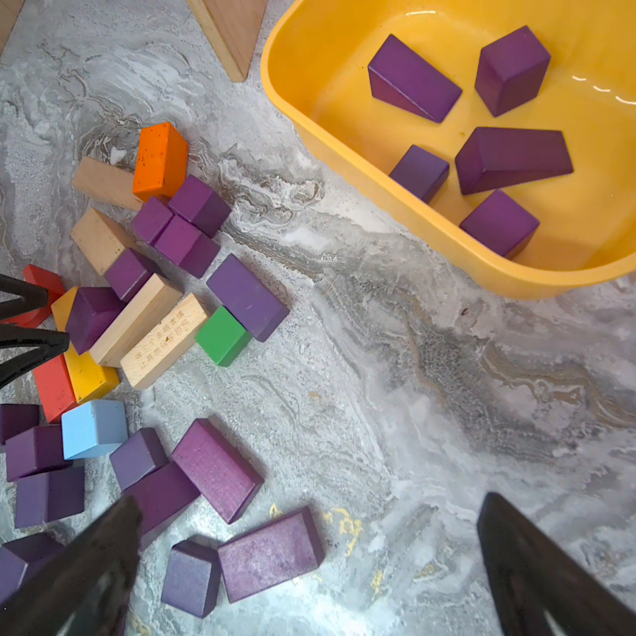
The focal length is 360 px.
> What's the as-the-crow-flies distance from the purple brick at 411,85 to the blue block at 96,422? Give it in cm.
Somewhere around 30.9 cm.
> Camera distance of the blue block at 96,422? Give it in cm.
About 24.8 cm from the camera.
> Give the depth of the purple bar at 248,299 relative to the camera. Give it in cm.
Roughly 25.2 cm.
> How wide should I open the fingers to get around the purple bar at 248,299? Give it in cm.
It measures about 2.9 cm.
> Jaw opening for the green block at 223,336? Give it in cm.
Approximately 3.2 cm.
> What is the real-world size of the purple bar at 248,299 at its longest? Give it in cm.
Around 6.3 cm long.
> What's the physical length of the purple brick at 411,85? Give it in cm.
About 6.4 cm, I think.
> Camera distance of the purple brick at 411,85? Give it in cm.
Depth: 24.8 cm.
